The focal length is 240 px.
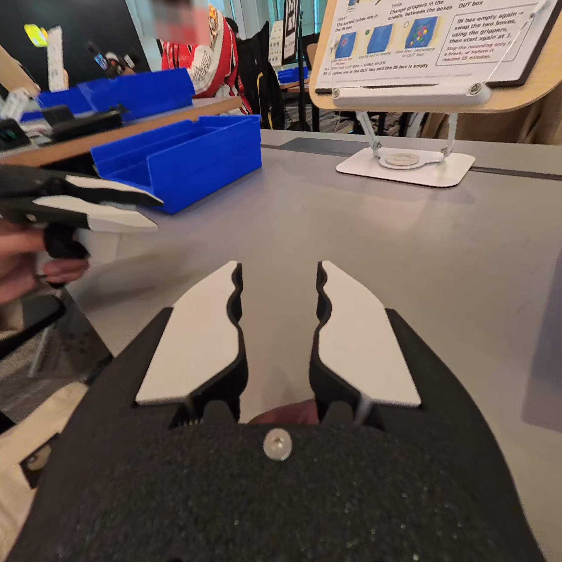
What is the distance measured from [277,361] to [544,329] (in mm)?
223

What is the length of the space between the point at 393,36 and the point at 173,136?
48.4 cm

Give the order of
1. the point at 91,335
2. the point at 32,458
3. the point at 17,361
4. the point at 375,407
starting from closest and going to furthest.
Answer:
1. the point at 375,407
2. the point at 32,458
3. the point at 91,335
4. the point at 17,361

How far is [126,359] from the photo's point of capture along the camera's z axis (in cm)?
7.1

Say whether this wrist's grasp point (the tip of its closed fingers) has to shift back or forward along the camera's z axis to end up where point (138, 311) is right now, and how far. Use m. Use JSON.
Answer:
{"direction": "forward", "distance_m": 0.122}

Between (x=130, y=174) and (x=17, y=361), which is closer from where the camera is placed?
(x=130, y=174)

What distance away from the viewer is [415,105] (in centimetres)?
33.3

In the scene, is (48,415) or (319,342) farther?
(48,415)

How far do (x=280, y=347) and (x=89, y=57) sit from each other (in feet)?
14.069

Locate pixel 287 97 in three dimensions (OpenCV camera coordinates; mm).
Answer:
(117, -3131, 4020)

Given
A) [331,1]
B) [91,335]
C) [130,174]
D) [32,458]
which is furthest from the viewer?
[91,335]

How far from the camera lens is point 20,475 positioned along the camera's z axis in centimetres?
22.0

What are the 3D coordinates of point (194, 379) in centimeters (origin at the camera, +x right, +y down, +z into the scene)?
(-2.4, 2.7, 6.6)

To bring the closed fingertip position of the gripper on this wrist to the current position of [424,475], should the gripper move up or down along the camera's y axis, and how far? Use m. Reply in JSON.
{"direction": "down", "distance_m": 0.047}

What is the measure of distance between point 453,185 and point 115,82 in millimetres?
912

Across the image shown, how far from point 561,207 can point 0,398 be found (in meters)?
1.831

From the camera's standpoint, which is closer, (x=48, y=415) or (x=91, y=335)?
(x=48, y=415)

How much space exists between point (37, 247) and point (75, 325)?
0.467m

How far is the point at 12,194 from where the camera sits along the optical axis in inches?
7.76

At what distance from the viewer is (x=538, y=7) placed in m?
0.251

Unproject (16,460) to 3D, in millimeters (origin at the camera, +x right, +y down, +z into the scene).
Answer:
(-258, 175, 230)

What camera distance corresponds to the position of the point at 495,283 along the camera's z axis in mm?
235

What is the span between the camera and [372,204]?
1.244 ft

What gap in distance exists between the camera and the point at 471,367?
180 mm

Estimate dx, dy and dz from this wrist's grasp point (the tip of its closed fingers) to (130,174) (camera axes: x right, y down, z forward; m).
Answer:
(-0.332, -0.226, 0.379)

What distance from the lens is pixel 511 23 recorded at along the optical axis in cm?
26.9

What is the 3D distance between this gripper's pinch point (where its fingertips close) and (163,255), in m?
0.264
